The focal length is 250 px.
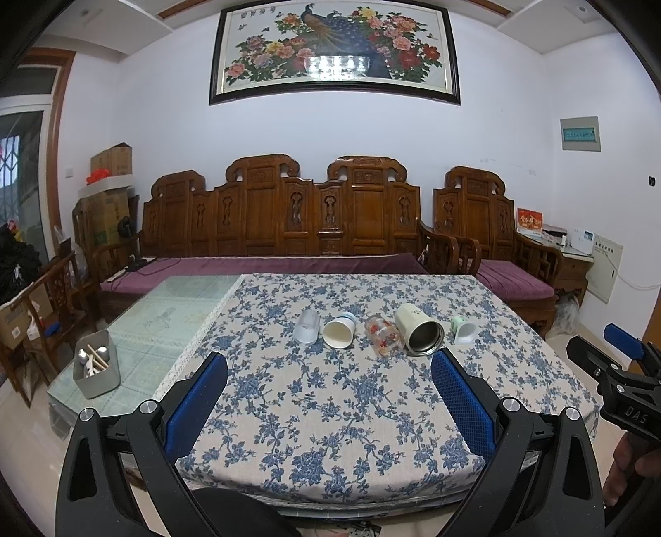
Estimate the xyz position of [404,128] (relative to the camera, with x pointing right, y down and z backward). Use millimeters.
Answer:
(507, -1039, -1455)

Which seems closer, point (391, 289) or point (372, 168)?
point (391, 289)

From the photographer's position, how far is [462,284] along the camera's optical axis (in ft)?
3.02

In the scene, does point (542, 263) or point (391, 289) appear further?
point (542, 263)

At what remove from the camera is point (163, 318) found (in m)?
0.68

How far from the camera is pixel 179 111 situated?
140.6 cm

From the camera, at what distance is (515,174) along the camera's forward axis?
1464mm

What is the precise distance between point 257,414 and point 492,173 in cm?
200.2

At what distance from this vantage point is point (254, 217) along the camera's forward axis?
64.00 inches

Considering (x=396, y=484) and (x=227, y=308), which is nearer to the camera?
(x=396, y=484)

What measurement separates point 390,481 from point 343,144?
5.667ft

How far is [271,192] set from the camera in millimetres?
1593

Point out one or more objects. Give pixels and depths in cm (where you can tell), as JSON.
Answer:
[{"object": "cloth", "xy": [330, 413], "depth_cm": 40.4}, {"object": "grey tin", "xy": [94, 366]}, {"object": "bare glass table", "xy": [174, 314]}, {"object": "cream tumbler", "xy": [418, 327]}, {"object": "white paper cup", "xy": [339, 329], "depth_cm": 57.4}, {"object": "small green-and-white cup", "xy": [463, 329], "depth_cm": 58.6}]

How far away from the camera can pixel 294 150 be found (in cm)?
154.1

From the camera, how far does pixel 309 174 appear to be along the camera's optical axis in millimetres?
1596

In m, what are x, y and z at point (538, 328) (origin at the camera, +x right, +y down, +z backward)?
(1.292, 0.295, -1.158)

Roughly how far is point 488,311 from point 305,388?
0.63 meters

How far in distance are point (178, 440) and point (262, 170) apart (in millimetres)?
1746
